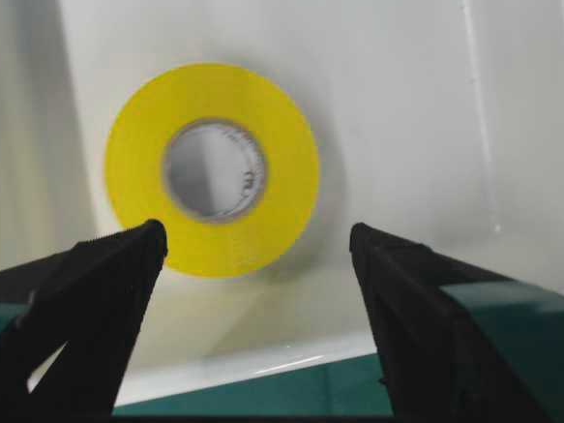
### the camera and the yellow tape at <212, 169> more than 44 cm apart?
no

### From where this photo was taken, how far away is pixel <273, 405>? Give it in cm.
24.0 cm

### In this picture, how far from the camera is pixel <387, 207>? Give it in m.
0.252 m

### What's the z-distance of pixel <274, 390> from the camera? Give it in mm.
241 mm

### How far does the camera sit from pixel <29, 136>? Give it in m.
0.218 m

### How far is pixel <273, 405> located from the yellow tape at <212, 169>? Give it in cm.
9.3 cm

